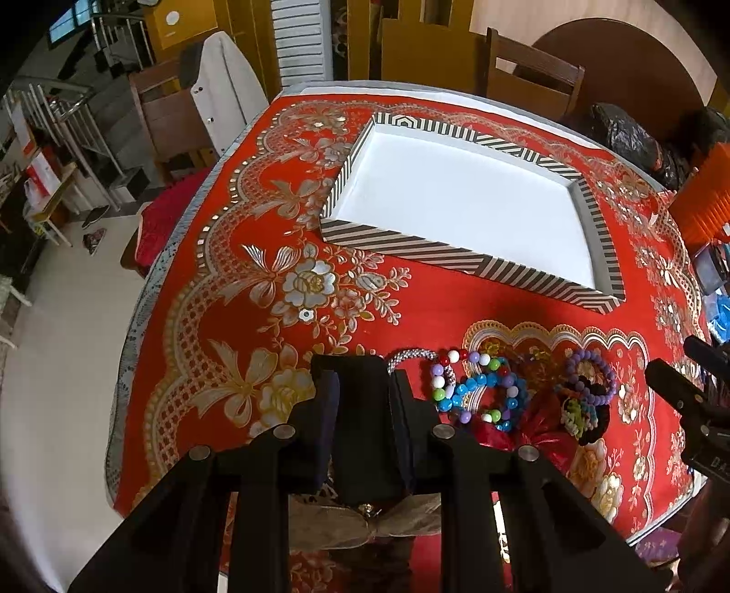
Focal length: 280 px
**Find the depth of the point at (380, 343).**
0.225 meters

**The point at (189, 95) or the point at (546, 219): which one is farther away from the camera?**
the point at (189, 95)

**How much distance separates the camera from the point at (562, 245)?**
0.276 meters

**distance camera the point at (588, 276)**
0.258 meters

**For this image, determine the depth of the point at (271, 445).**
0.071 meters

